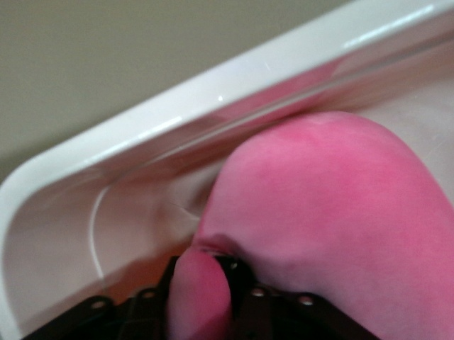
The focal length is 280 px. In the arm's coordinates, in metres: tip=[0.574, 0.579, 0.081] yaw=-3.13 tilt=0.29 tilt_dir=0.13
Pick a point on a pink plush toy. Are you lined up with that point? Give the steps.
Pink plush toy: at (323, 202)
Spot straight below the gripper: (239, 228)
Error right in the picture ≈ 0.063 m
Error up in the picture ≈ 0.045 m
Picture right, in the arm's axes = (cos(yaw), sin(yaw)) = (cos(-3.13), sin(-3.13)) = (-1.000, -0.012)
Picture up, in the arm's axes = (-sin(yaw), cos(yaw)) = (0.012, -1.000)
Move = error right · picture right + error up · picture up = 0.063 · (-1.000, -0.012) + 0.045 · (0.012, -1.000) = (-0.062, -0.046) m
Goal = tip + move = (0.574, 0.579) + (-0.062, -0.046) = (0.512, 0.533) m
Distance to move = √((-0.062)² + (-0.046)²) = 0.077 m
Lined up (within 0.02 m)? 0.077 ≥ 0.02, so no
